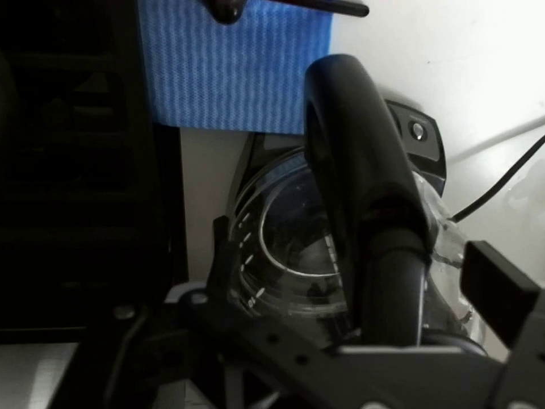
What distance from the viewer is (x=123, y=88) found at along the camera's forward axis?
0.261 m

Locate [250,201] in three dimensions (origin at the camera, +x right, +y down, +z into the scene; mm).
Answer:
(-14, -2, 261)

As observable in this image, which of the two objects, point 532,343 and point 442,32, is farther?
point 442,32

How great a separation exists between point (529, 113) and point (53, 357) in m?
0.398

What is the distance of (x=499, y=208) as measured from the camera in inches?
15.80

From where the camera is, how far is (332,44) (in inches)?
11.27

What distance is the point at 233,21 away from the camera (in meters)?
0.231

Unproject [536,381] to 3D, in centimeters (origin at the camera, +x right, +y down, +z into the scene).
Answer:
(4.8, 3.2, 7.6)

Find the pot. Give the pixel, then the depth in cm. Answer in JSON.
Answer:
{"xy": [298, 249], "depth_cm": 24.0}

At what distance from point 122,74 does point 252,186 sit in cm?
10.4

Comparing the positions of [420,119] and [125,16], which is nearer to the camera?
[125,16]

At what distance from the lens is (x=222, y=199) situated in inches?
14.50

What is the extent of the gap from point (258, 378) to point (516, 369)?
50 mm

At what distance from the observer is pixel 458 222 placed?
41.1cm

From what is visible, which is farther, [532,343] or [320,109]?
[320,109]

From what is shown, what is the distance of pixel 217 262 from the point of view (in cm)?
13.7

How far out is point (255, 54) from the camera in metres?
0.267

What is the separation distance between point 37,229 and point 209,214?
0.452 ft
